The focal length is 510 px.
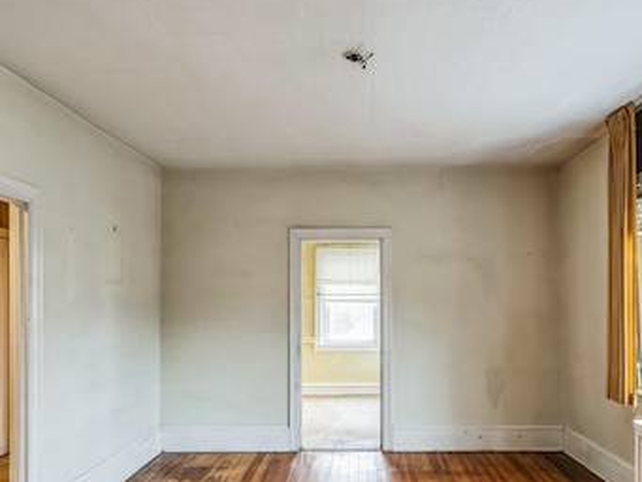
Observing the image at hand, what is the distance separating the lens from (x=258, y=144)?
4123mm

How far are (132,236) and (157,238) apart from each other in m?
0.53

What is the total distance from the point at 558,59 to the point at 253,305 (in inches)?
128

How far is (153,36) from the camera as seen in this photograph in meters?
2.52

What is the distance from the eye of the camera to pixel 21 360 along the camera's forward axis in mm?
2945

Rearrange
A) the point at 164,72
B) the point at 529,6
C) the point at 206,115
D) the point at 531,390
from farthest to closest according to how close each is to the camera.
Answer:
1. the point at 531,390
2. the point at 206,115
3. the point at 164,72
4. the point at 529,6

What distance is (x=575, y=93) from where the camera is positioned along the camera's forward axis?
3.03m

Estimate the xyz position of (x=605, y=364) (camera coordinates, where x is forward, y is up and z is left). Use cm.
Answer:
(362, -94, -217)

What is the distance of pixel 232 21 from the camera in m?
2.36

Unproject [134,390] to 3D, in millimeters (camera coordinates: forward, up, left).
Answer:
(4222, -1256, 1520)

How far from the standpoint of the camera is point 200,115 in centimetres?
352

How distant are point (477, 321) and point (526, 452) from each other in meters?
1.27

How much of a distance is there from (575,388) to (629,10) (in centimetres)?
312

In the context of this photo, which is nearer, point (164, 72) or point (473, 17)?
point (473, 17)

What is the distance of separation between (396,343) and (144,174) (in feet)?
8.76

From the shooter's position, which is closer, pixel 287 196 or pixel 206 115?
pixel 206 115

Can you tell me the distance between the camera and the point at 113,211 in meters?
4.02

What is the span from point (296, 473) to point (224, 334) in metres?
1.47

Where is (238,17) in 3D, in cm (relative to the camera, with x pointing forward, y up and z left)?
(233, 93, 34)

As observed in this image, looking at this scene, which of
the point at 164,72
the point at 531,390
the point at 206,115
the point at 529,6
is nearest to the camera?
the point at 529,6

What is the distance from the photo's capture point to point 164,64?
9.19ft

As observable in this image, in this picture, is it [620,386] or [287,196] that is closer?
[620,386]

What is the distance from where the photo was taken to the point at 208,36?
250 cm
